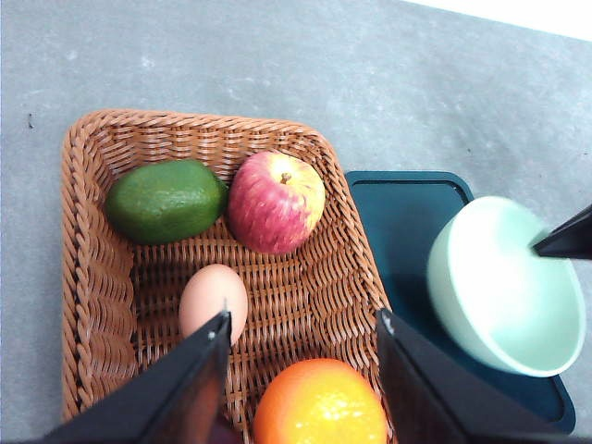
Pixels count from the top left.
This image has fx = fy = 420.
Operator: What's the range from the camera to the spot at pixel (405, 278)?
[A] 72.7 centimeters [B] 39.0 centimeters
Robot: [B]
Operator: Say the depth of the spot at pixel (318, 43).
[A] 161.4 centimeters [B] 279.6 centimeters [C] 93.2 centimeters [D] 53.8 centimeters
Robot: [D]
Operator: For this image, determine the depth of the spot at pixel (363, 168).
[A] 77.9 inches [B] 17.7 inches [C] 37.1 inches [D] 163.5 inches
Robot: [B]
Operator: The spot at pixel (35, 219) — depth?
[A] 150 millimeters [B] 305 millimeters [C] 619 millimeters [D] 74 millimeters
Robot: [B]
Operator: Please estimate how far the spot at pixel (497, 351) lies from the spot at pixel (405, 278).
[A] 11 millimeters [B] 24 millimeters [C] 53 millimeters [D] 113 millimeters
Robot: [D]
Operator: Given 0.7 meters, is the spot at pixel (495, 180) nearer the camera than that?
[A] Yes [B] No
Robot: [A]
